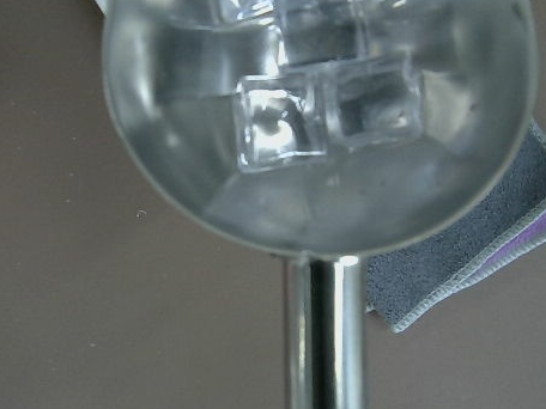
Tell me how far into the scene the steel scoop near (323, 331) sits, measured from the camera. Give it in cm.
10.2 cm
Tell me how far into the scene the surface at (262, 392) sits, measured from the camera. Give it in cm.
29.9 cm
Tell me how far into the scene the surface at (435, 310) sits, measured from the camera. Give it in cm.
29.7 cm
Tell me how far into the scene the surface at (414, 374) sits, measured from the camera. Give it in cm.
29.8 cm
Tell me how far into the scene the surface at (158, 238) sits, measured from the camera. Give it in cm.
29.7 cm
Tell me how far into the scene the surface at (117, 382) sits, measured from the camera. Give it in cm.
29.9 cm
